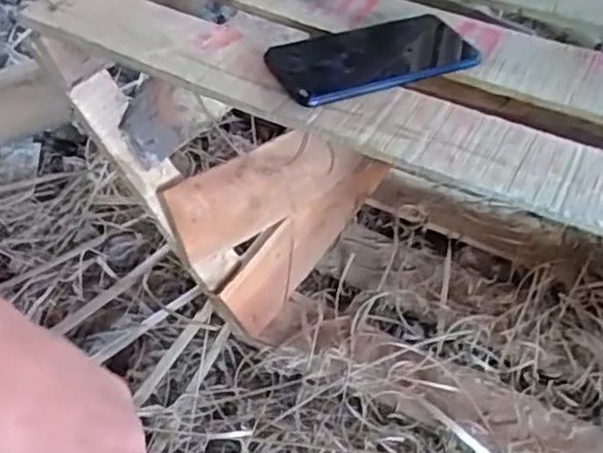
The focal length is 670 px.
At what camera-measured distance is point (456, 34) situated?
0.566m

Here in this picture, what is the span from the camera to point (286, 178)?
0.719 meters

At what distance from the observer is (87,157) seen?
0.868 metres

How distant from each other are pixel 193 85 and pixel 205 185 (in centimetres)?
15.8

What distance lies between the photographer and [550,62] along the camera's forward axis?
21.60 inches

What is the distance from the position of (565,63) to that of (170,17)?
0.320 metres

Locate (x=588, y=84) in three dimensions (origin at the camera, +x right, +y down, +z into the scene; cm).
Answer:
(21.5, -10.6, 52.1)

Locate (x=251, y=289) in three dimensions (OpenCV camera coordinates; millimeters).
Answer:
(-52, 66, 694)

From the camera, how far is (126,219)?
809 mm

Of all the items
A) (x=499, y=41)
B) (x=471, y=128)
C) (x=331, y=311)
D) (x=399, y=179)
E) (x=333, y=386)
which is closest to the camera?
(x=471, y=128)

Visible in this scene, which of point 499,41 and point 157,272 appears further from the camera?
point 157,272

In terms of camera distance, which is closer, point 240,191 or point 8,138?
point 240,191

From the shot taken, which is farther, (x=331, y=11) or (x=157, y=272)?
(x=157, y=272)

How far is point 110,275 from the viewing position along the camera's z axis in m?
0.752

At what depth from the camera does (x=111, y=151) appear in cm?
60.2

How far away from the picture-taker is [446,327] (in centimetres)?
71.7

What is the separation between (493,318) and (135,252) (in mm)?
407

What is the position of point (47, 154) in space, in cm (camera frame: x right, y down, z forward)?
(-34.0, -9.6, 88.4)

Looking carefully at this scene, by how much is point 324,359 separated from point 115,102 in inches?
12.22

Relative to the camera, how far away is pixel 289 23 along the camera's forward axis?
0.577 meters

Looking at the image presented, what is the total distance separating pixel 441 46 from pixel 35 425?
429mm

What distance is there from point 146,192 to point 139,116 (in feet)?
0.234

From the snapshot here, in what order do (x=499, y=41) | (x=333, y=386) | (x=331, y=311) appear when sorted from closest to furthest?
(x=499, y=41), (x=333, y=386), (x=331, y=311)
